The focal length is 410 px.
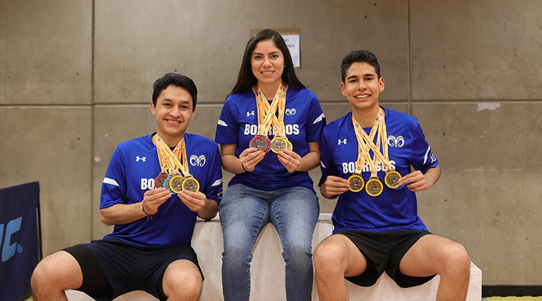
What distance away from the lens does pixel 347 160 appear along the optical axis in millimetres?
2557

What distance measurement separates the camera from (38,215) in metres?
3.51

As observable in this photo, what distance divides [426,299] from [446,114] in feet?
6.93

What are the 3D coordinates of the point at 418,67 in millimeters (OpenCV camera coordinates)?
(1411, -796, 3885)

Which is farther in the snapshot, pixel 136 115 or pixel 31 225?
pixel 136 115

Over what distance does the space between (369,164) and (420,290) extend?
0.79 m

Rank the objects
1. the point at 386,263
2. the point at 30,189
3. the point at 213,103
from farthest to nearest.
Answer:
the point at 213,103 → the point at 30,189 → the point at 386,263

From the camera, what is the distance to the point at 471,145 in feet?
12.8

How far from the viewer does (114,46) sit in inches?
159

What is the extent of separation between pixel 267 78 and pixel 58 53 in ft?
8.36

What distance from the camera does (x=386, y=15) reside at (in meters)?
3.87

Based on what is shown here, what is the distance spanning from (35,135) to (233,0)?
7.91 feet

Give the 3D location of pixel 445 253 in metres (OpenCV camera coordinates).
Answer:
(0.91, 0.54, 2.12)

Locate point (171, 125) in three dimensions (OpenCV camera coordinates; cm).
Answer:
(-63, -16, 257)

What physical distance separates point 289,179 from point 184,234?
2.50ft

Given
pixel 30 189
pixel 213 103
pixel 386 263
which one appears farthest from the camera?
pixel 213 103

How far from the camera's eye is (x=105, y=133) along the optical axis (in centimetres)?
405

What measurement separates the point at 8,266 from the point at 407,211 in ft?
9.53

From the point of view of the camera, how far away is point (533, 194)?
390 cm

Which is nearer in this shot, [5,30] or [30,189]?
[30,189]

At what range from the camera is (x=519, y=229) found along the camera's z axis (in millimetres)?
3916

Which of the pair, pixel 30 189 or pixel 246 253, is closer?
pixel 246 253

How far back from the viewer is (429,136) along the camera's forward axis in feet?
12.9
